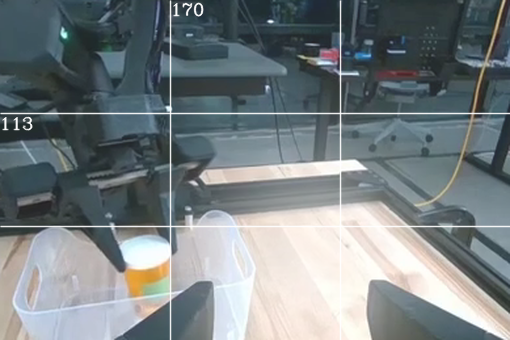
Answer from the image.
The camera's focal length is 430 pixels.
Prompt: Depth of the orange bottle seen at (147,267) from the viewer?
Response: 343 mm

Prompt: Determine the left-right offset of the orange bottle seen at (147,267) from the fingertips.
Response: 100 mm to the left

